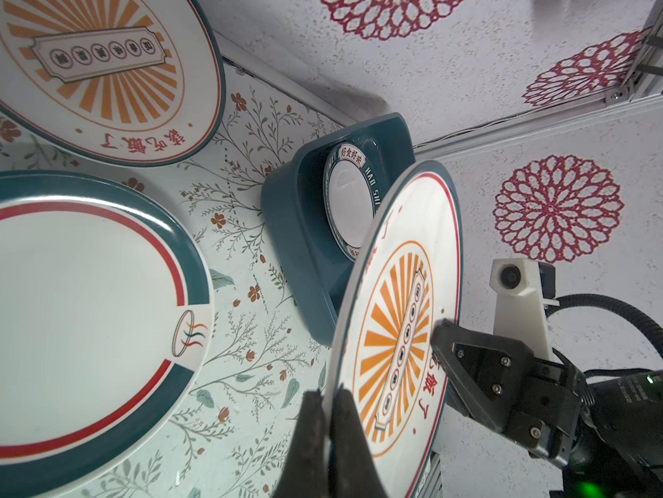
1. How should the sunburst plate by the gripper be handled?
Grip it gently but firmly by the rim and keep it steady so it doesn't slip or knock into anything.
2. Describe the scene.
Several round plates with colored rims are seen above a floral-patterned surface, along with a teal container that has a smaller round dish in it. A black robotic gripper is at a plate with an orange sunburst design, and another robot arm with a camera is on the right. Red lacy round mats lie on a pale speckled surface.
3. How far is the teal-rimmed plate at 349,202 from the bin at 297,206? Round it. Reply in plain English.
The teal-rimmed plate at 349,202 and the bin at 297,206 are 19 centimetres apart.
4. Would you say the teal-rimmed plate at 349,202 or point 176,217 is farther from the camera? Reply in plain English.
Given the teal-rimmed plate at 349,202 and point 176,217, the farther one from the lens is the teal-rimmed plate at 349,202.
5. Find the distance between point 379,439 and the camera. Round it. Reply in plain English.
The camera is separated from point 379,439 by 15 centimetres.
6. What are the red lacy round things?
Openwork mats, like doilies
